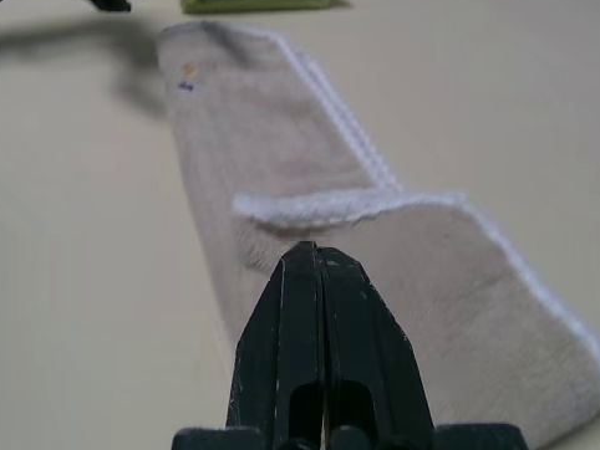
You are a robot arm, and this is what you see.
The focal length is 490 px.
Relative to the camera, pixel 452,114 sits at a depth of 38.0 centimeters.
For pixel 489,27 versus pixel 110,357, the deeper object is pixel 489,27.
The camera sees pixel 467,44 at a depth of 49.2 centimeters.
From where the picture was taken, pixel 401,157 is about 32.7 centimeters away.
